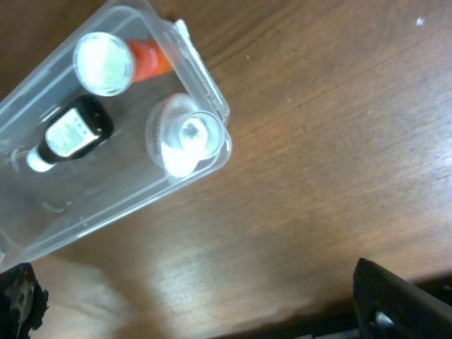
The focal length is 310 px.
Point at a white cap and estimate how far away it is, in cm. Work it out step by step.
Pixel: (39, 165)
Edge pixels: (29, 152), (47, 170)
Size in pixels = sqrt((47 - 29)^2 + (170 - 152)^2) = 25 px
Physical size: about 2.9 cm
Depth = focal length * physical size / size in pixels = 310 * 2.9 / 25 = 36.0 cm
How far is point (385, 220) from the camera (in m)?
0.305
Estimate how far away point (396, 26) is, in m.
0.240
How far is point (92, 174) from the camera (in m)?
0.382
